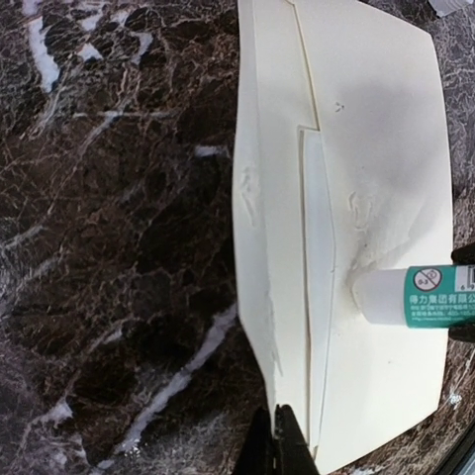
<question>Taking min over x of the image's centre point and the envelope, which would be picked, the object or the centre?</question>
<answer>The centre.</answer>
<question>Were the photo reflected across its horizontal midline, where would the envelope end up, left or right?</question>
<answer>Right.</answer>
